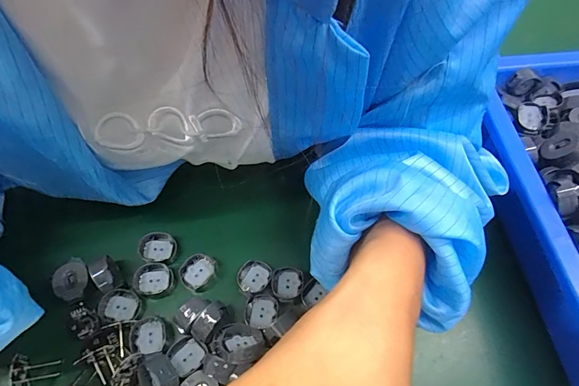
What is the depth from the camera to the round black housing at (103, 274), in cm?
28.3
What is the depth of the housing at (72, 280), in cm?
28.6
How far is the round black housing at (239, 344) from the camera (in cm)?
26.4
